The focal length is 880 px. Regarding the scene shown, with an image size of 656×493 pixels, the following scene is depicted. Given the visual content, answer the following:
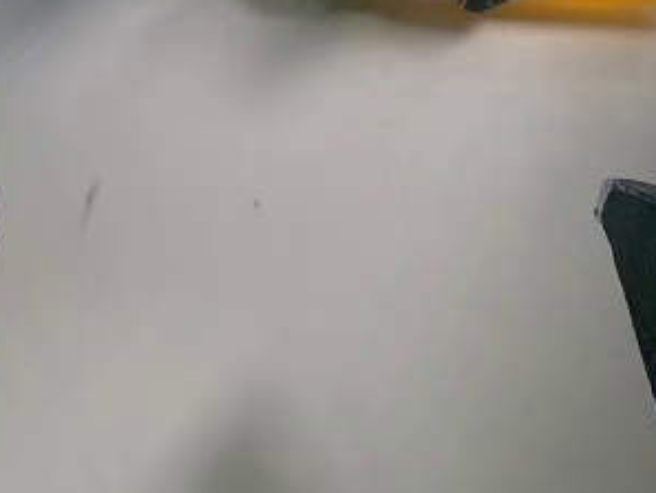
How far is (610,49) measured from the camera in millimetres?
231

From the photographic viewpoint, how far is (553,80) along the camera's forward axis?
218mm

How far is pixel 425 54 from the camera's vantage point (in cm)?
21.9

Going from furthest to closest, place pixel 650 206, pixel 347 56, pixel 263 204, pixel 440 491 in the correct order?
pixel 347 56, pixel 263 204, pixel 440 491, pixel 650 206

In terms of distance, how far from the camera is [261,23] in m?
0.22

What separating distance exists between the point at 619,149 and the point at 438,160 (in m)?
0.04

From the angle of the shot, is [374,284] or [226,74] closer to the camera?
[374,284]

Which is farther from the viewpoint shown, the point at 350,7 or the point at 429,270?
the point at 350,7

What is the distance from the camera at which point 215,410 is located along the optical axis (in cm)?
14.3

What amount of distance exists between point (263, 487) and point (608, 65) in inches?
5.70

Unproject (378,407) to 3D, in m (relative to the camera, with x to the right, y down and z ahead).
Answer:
(0.008, 0.026, 0.148)

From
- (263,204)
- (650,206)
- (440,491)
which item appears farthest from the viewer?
(263,204)

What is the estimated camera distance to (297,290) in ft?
0.53

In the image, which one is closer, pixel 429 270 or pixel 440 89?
pixel 429 270

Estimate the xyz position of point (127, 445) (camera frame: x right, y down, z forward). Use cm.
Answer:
(-3.1, 3.0, 13.7)

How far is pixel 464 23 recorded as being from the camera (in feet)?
0.76

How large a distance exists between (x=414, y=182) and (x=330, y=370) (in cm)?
5.2

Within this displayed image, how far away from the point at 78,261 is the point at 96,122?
0.04 meters

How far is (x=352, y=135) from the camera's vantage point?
0.19m

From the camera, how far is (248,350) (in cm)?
15.1

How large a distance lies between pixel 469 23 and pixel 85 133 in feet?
0.35

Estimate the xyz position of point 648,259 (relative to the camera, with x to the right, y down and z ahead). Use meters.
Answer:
(0.033, 0.001, 0.098)

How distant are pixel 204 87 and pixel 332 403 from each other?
86 millimetres
